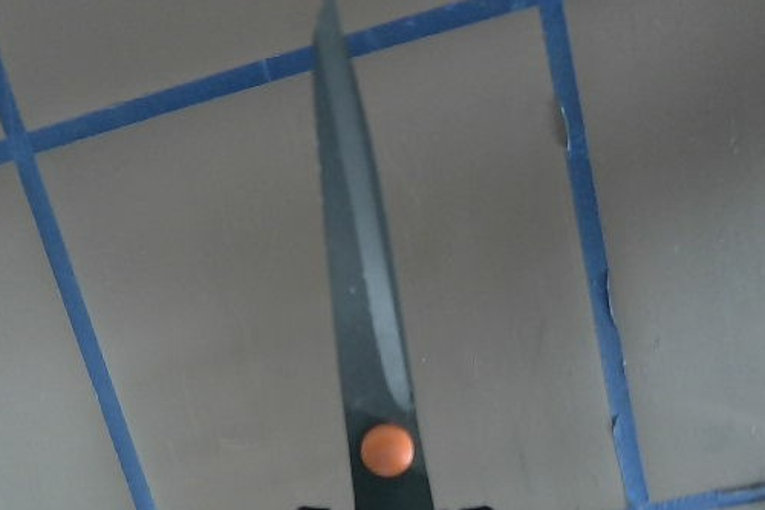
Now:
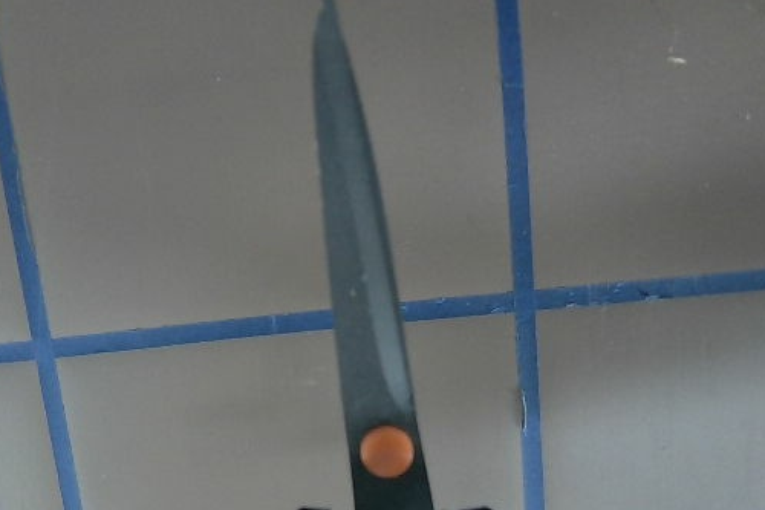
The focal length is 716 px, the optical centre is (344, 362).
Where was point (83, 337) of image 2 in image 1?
[60, 127]
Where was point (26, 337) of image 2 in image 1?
[0, 138]
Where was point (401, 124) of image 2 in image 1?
out of view
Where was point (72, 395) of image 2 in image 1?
[60, 197]
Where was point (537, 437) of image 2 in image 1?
[582, 159]
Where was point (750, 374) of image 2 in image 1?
out of view
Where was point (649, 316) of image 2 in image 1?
out of view
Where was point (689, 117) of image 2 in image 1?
out of view
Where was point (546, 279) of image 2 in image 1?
out of view
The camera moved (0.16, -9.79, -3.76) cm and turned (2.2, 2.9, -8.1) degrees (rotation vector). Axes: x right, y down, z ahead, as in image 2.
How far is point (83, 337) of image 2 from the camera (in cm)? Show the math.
In image 1: (60, 127)
Lens distortion: small
Without the rotation = (60, 127) rotated by (-2.2, -2.9, 8.1) degrees = (56, 112)
Shift in y = 112 − 337 = -225 px
Pixels from centre = 112 − 362 = -250 px
Depth = (focal length × move down − pixels from centre × move ahead) ÷ shift = (716 × (-9.79) − (-250) × (-3.76)) ÷ (-225) = (-7009.64 − 940) ÷ (-225) = -7949.64 ÷ (-225) = 35.3 cm
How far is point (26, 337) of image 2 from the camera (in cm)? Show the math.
In image 1: (0, 138)
Lens distortion: small
Without the rotation = (0, 138) rotated by (-2.2, -2.9, 8.1) degrees = (-7, 114)
Shift in y = 114 − 337 = -223 px
Pixels from centre = 114 − 362 = -248 px
Depth = (focal length × move down − pixels from centre × move ahead) ÷ shift = (716 × (-9.79) − (-248) × (-3.76)) ÷ (-223) = (-7009.64 − 932.48) ÷ (-223) = -7942.12 ÷ (-223) = 35.6 cm
